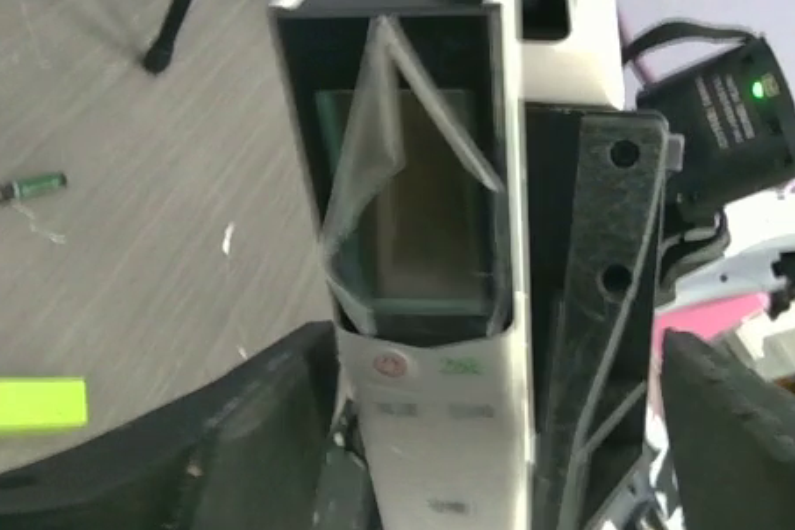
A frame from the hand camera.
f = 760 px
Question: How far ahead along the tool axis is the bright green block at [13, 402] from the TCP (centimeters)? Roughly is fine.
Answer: About 10cm.

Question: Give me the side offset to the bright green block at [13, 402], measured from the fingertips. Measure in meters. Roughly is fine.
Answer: 0.25m to the left.

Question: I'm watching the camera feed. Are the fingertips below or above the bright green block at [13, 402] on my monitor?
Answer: Above.

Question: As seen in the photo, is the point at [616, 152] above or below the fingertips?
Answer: Above.

